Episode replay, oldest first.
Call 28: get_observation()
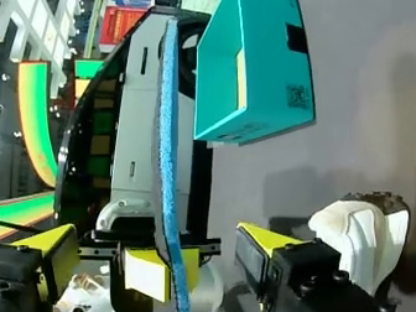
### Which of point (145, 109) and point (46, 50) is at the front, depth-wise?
point (145, 109)

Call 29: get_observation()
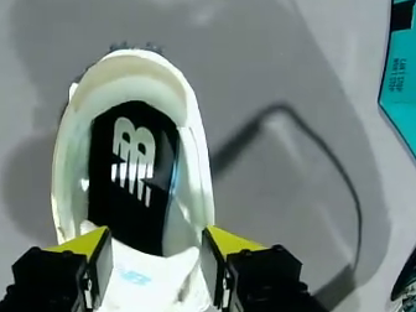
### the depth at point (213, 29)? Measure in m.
0.2

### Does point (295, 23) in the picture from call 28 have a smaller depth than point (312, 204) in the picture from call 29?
No.

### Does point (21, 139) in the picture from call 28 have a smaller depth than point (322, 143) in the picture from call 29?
No.

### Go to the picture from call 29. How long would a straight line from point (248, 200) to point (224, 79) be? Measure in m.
0.1

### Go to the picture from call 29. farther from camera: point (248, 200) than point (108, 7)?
Yes.

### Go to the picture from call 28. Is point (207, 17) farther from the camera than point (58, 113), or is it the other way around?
point (58, 113)

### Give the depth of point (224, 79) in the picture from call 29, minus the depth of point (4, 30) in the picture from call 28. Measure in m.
-4.5

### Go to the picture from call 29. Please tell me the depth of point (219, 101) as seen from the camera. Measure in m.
0.2

